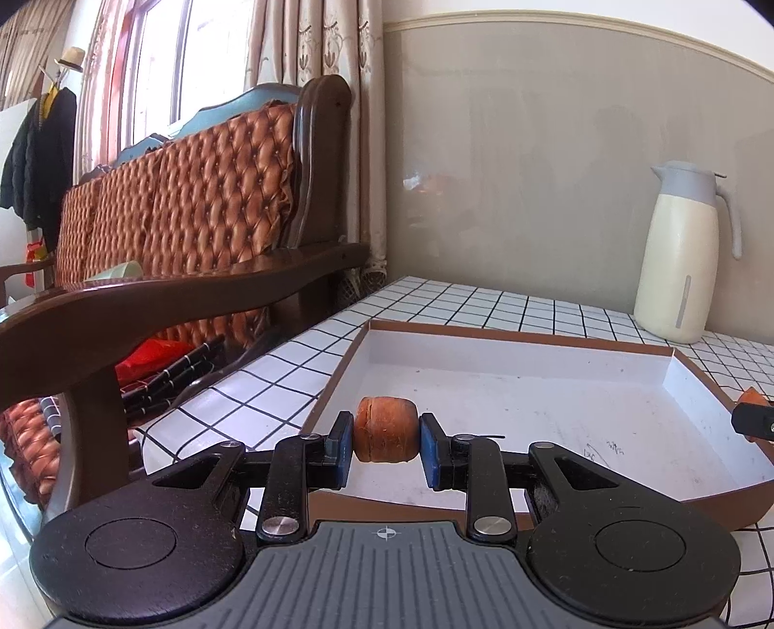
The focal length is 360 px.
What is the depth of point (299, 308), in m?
0.564
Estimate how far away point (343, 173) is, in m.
0.647
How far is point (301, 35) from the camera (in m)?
0.556
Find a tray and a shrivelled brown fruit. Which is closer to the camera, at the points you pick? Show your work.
Tray: at (641, 411), depth ≈ 26.8 cm
Shrivelled brown fruit: at (385, 435), depth ≈ 13.6 cm
Compare the depths: 13.6 < 26.8
Closer to the camera: shrivelled brown fruit
